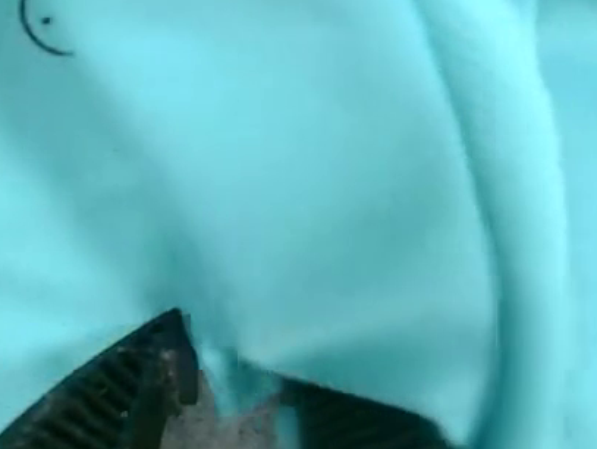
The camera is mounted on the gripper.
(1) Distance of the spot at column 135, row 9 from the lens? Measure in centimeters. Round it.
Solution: 10 cm.
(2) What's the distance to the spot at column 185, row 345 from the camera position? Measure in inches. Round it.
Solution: 5 in.
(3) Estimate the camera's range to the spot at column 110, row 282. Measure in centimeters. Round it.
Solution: 12 cm.
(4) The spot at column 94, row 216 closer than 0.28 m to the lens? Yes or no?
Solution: Yes.
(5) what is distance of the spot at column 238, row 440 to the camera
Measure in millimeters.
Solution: 139 mm.
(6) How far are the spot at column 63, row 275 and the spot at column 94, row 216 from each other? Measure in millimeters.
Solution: 12 mm.
